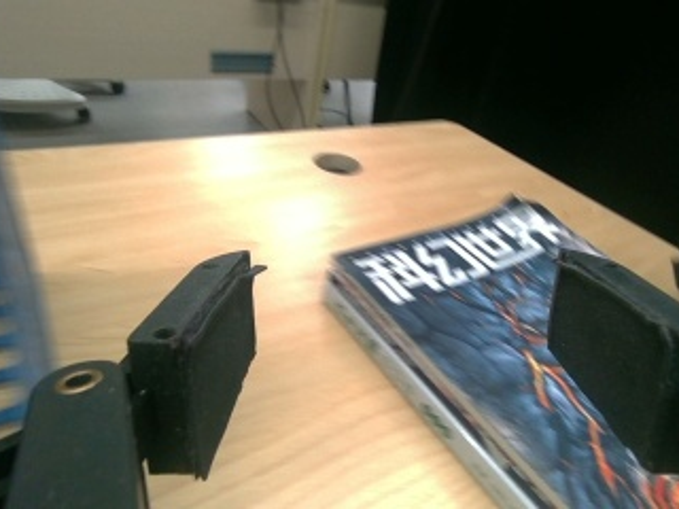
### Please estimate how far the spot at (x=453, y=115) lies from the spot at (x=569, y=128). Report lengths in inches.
~18.2 inches.

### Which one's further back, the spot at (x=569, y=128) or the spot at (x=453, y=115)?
The spot at (x=453, y=115).

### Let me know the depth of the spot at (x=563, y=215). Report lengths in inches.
~18.2 inches.

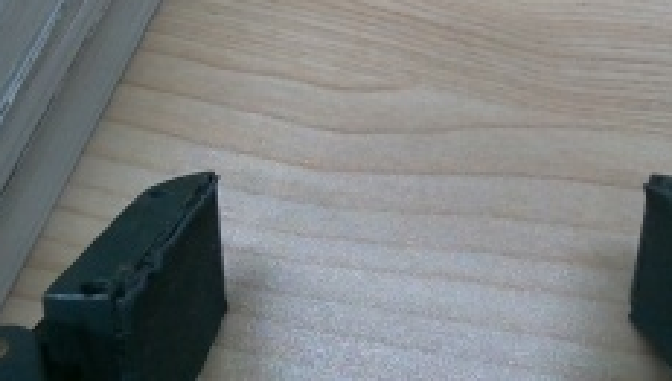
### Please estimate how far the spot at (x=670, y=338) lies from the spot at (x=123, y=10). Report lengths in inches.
~4.4 inches.

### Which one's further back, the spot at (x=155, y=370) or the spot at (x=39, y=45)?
The spot at (x=39, y=45).

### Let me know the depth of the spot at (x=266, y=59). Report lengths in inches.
~5.2 inches.

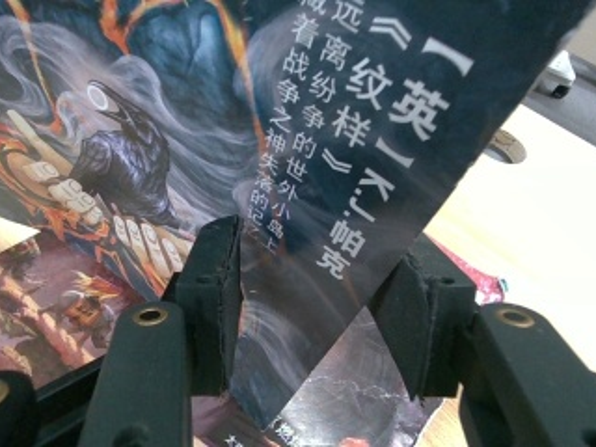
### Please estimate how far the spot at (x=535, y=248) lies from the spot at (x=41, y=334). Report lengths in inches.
~11.7 inches.

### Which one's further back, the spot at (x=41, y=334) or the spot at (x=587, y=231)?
The spot at (x=587, y=231).

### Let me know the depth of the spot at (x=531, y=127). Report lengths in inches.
~15.2 inches.

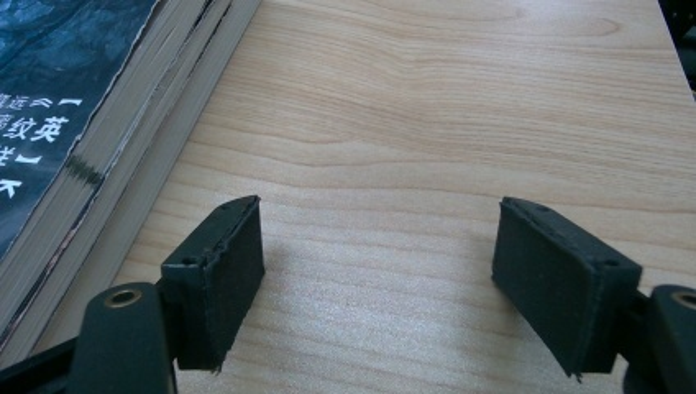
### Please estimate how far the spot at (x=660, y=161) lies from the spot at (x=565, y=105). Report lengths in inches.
~1.4 inches.

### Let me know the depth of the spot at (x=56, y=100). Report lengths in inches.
~3.6 inches.

